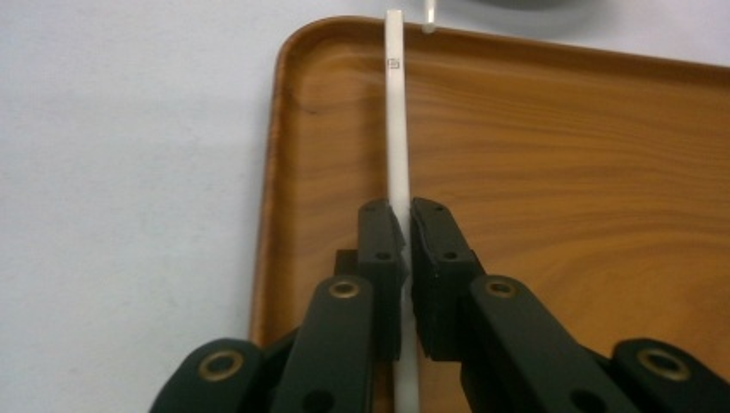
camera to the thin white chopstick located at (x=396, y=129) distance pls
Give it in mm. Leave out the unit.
110
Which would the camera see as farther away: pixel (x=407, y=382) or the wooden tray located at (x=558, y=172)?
wooden tray located at (x=558, y=172)
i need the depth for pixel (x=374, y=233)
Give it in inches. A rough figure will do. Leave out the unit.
3
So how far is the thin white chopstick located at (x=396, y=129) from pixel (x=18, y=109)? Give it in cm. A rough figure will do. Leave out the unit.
12
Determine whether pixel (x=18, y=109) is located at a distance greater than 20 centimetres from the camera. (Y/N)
N
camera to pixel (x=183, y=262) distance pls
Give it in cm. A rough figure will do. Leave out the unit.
11
